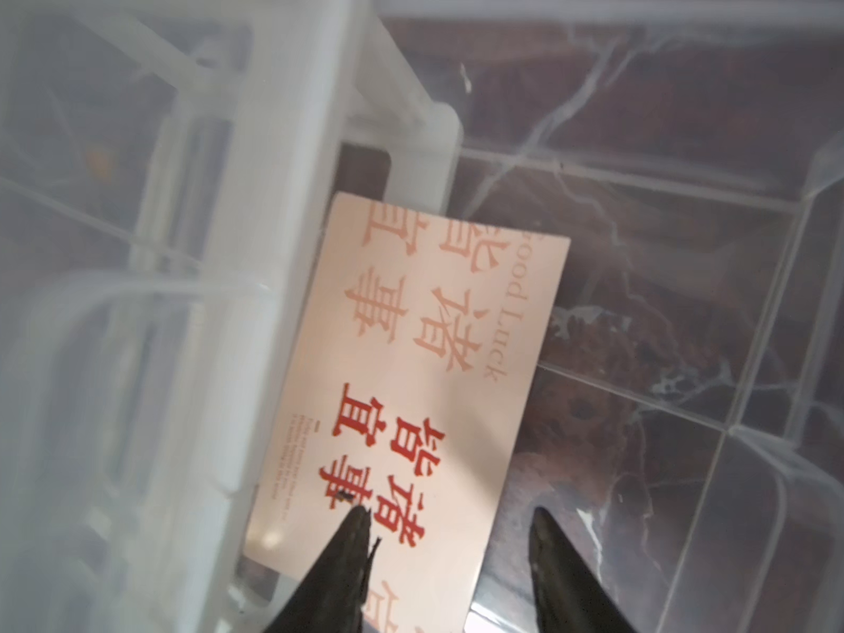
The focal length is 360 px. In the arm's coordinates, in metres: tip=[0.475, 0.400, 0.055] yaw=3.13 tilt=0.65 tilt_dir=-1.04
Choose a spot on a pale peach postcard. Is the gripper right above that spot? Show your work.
Pale peach postcard: at (434, 293)
Spot straight below the gripper: (475, 486)
Gap right in the image ≈ -0.015 m
Gap up in the image ≈ 0.061 m
Image right, in the arm's axes = (cos(yaw), sin(yaw)) = (cos(3.13), sin(3.13)) = (-1.000, 0.012)
Image up, in the arm's axes = (-sin(yaw), cos(yaw)) = (-0.012, -1.000)
Move = gap right * image right + gap up * image up = -0.015 * (-1.000, 0.012) + 0.061 * (-0.012, -1.000) = (0.014, -0.061) m
Goal = tip + move = (0.475, 0.400) + (0.014, -0.061) = (0.489, 0.339) m
Distance to move = sqrt(0.014^2 + (-0.061)^2) = 0.063 m
Lined up (within 0.02 m)? 0.063 >= 0.02, so no
